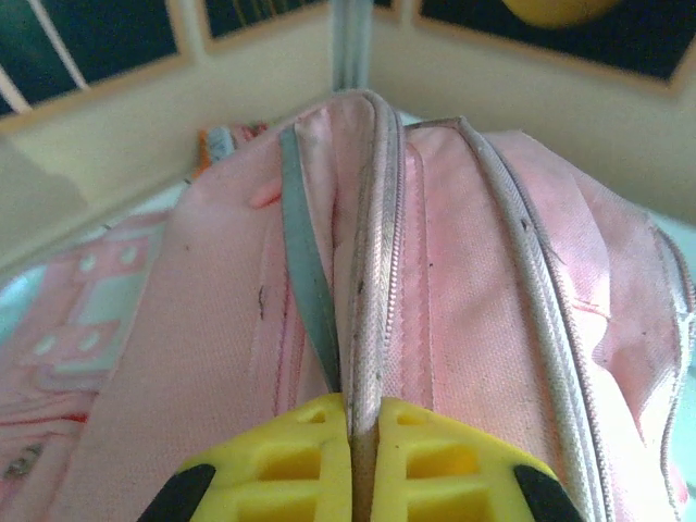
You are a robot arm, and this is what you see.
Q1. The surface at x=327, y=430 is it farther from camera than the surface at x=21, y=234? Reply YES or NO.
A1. NO

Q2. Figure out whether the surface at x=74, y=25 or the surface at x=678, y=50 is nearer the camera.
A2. The surface at x=74, y=25

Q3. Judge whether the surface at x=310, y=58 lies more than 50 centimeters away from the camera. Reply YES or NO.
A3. YES

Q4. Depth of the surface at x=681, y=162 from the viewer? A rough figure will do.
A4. Approximately 47 centimeters

